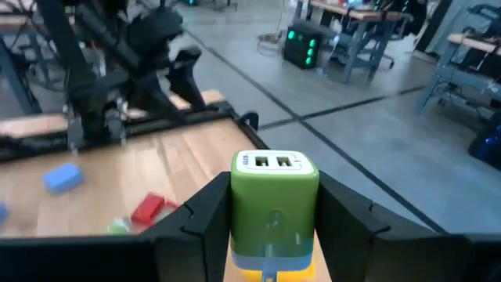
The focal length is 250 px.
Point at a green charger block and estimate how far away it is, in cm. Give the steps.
Position in the image: (274, 199)
Opposite edges: (232, 215), (314, 215)
Size in pixels = 314 - 232 = 82 px
Real size ≈ 2.9 cm
Distance = focal length · real size / size in pixels = 250 · 2.9 / 82 = 8.8 cm
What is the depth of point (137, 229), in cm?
45.9
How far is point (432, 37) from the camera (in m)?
4.305
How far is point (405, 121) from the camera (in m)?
2.667
